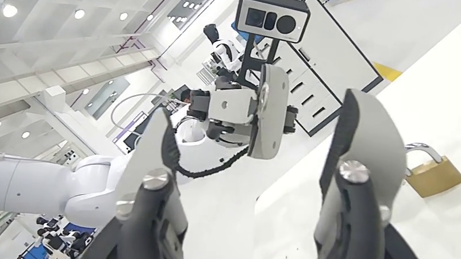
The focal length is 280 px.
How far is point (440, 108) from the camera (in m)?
0.35
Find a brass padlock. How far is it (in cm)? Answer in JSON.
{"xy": [437, 175], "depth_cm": 26.2}
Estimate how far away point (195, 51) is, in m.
5.05
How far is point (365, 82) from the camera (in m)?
2.24
